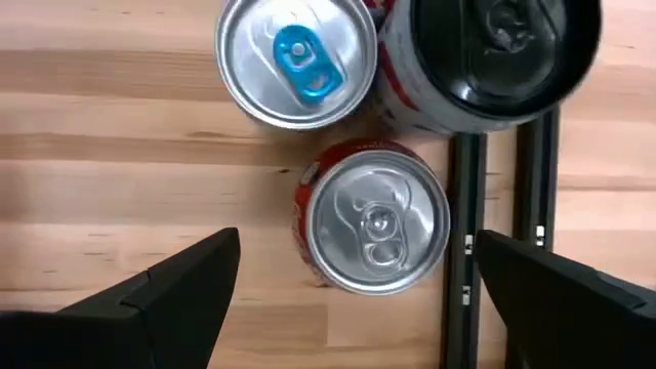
To avoid the black-topped can at <503, 46>, the gripper should sidestep left.
the depth move for the black-topped can at <503, 46> to reach the black rail at <466, 236>, relative to the camera, is farther
Toward the black rail at <466, 236>, the black-topped can at <503, 46> must move in the image in this vertical direction: down.
In the image, the sideways direction away from the black rail at <466, 236> for the gripper is left.
